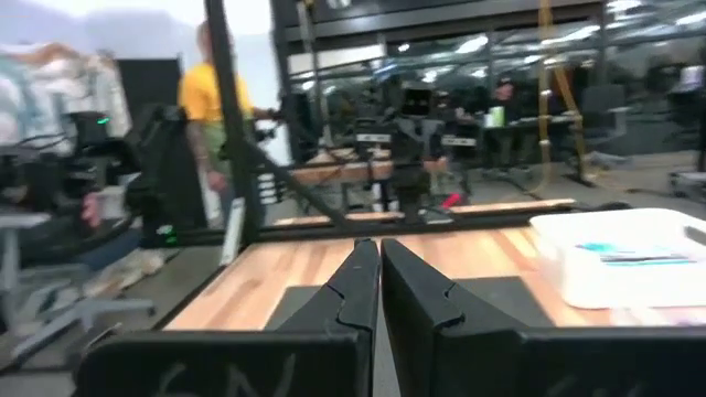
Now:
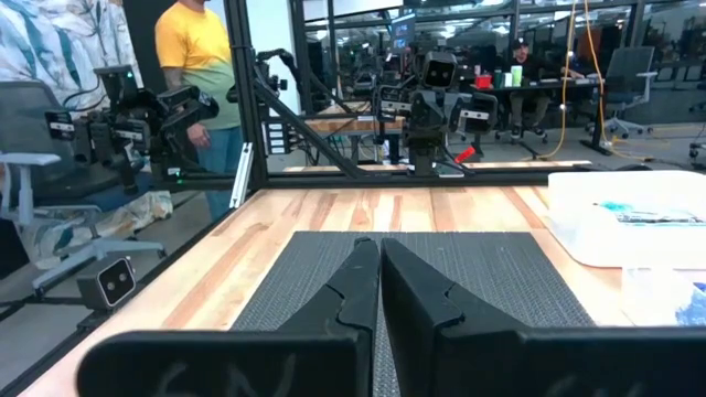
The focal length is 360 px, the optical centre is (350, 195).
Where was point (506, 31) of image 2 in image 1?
[483, 75]
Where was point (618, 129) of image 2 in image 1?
[599, 162]
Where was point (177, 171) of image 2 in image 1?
[169, 228]
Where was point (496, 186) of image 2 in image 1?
[484, 230]
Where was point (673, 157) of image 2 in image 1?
[654, 186]
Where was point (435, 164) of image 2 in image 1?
[422, 211]
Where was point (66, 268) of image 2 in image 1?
[49, 333]
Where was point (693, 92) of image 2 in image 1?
[663, 123]
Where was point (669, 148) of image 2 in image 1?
[649, 177]
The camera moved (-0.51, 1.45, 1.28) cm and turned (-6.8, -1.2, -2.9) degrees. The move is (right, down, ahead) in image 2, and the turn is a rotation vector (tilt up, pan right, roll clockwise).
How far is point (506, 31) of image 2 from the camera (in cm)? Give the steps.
Same point in image 1: (483, 75)
Lens distortion: small
Without the rotation = (483, 75) rotated by (6.8, 1.2, 2.9) degrees = (506, 32)
Parallax in y = 32 - 31 = 1 px, too small to triangulate
Depth by eye ≈ 400.1 cm
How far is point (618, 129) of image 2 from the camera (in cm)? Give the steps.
Same point in image 1: (599, 162)
Lens distortion: small
Without the rotation = (599, 162) rotated by (6.8, 1.2, 2.9) degrees = (617, 131)
Parallax in y = 131 - 129 = 2 px, too small to triangulate
Depth by eye ≈ 440.7 cm
